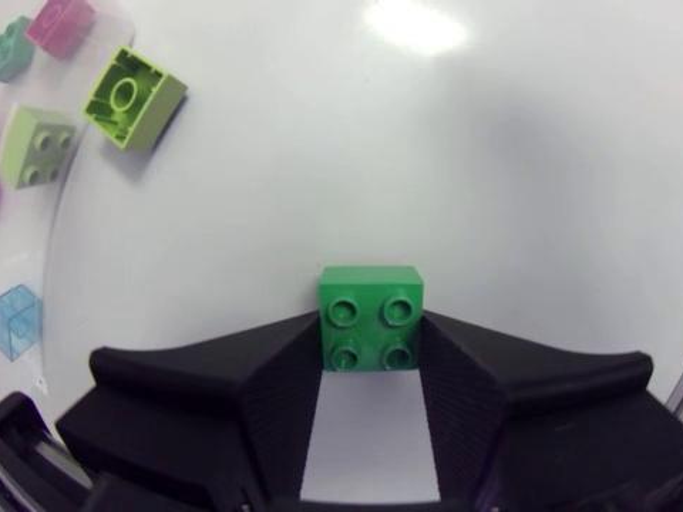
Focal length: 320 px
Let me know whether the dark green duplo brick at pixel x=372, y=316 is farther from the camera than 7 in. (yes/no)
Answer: no
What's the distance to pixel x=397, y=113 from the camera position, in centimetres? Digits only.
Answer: 11.3
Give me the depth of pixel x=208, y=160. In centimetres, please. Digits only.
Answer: 11.5
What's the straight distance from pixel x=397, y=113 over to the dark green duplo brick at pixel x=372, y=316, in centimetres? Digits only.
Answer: 7.6
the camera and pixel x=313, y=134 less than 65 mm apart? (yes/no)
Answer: no
